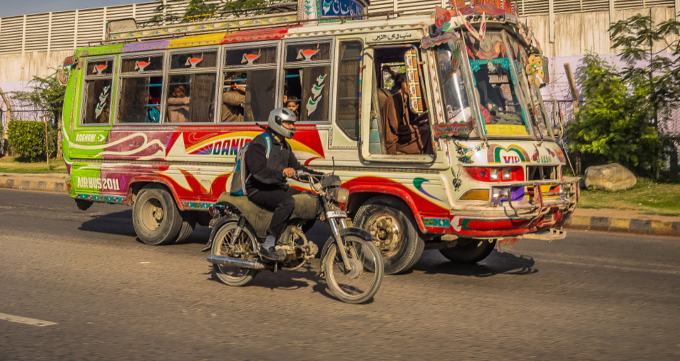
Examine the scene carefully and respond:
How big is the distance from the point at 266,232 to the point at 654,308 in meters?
3.42

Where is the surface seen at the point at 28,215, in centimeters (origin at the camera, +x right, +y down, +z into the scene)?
(-534, 60, 1288)

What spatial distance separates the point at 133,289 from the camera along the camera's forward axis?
23.1ft

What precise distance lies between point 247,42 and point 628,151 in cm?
1023

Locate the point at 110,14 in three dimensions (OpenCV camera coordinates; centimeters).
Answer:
(-831, -601, 2699)

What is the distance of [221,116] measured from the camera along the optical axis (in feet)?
31.2

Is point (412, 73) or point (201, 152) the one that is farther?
point (201, 152)

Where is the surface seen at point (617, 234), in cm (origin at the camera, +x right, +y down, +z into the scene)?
(436, 85, 1238)

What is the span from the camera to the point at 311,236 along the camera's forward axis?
10886mm

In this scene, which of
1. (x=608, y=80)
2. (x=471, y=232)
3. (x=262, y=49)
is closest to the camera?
(x=471, y=232)

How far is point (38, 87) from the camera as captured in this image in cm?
2621

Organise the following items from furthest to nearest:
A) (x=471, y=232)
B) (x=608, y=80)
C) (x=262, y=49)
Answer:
(x=608, y=80)
(x=262, y=49)
(x=471, y=232)

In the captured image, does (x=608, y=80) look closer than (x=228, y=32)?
No

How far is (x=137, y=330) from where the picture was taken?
18.2ft

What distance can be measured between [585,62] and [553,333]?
14.4 metres

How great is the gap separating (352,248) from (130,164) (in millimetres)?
4710

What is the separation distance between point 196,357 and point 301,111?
4.47 metres

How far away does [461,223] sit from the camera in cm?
768

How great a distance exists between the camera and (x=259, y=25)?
952 cm

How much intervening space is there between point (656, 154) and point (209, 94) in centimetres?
1095

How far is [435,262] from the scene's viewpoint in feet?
29.9

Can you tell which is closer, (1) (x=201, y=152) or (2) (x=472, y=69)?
(2) (x=472, y=69)

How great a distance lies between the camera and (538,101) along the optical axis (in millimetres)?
8753
